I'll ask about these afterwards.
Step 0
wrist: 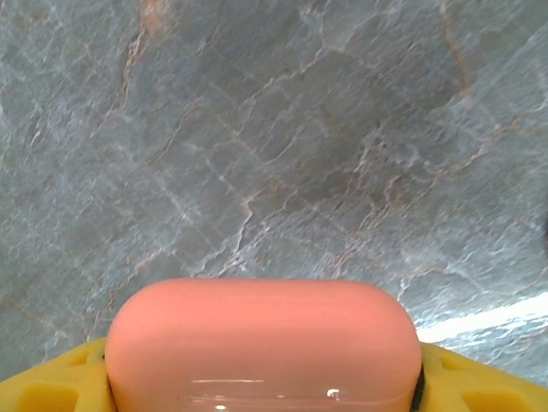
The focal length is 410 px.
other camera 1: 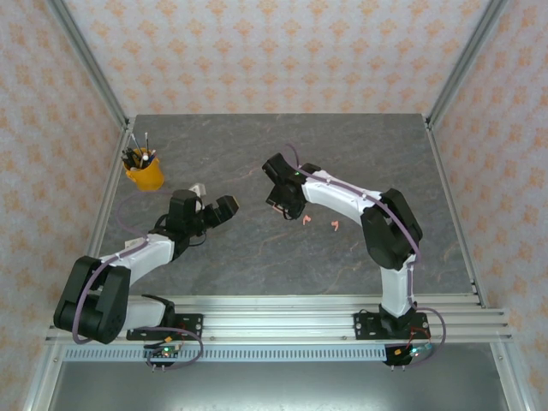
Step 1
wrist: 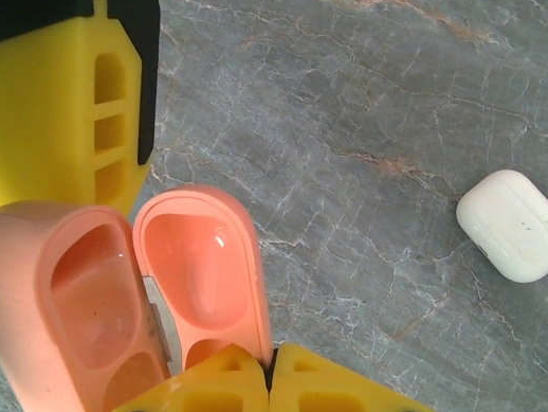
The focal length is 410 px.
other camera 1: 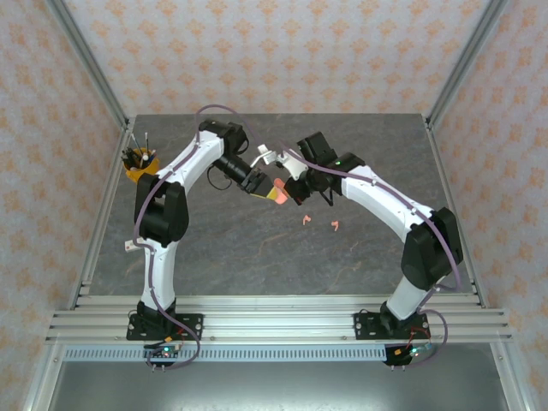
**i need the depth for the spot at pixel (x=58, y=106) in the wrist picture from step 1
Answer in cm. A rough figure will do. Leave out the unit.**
8

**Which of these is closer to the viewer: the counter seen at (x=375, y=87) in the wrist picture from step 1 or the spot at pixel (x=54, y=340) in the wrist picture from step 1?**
spot at pixel (x=54, y=340) in the wrist picture from step 1

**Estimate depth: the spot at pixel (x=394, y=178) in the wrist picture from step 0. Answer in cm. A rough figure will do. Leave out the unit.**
13

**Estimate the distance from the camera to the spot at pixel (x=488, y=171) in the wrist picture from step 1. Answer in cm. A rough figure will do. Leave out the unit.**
25

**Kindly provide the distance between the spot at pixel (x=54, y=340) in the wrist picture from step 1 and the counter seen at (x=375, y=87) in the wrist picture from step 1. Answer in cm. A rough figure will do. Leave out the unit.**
24

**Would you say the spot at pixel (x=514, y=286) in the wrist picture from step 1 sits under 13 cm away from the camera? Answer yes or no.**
No.

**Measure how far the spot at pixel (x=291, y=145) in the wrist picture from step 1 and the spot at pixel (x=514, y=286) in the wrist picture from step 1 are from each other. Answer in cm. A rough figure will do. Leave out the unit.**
15

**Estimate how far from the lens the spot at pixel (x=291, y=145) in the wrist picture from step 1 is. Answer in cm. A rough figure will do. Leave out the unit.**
26

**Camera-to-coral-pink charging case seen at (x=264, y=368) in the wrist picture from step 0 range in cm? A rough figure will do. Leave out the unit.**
7

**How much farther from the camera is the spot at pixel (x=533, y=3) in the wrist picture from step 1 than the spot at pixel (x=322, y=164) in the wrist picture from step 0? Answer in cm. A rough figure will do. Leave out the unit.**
13

